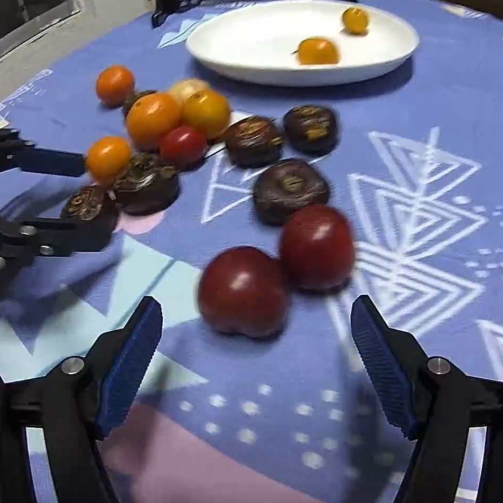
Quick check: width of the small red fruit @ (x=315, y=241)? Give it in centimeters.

3.3 cm

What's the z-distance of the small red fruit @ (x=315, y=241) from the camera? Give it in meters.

0.134 m

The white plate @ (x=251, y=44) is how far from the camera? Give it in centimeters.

35.8 cm

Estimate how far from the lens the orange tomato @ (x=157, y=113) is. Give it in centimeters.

21.8 cm

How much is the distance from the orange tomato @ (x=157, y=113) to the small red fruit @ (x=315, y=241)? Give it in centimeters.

15.4 cm

